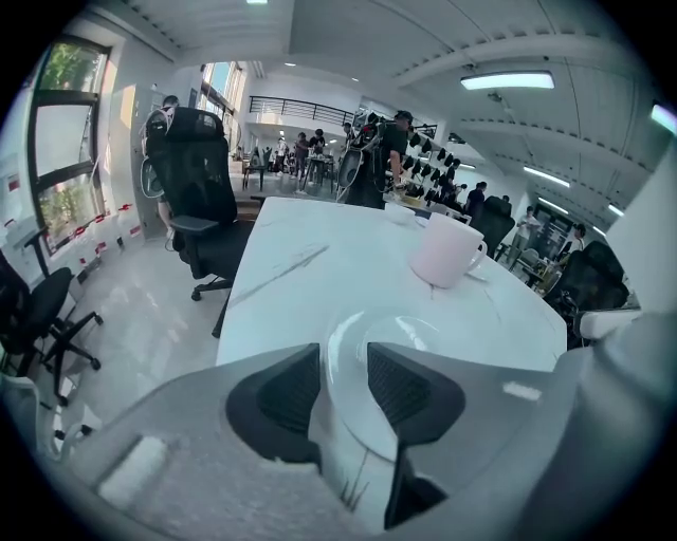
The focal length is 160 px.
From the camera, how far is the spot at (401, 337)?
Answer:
13.3 cm.
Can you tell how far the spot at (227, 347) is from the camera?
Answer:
9.4 cm.
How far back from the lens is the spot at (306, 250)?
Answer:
23.2 cm.
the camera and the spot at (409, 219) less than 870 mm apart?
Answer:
Yes.
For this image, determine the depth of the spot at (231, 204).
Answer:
86.2 cm.
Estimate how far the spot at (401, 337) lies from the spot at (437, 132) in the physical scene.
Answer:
451.8 cm.
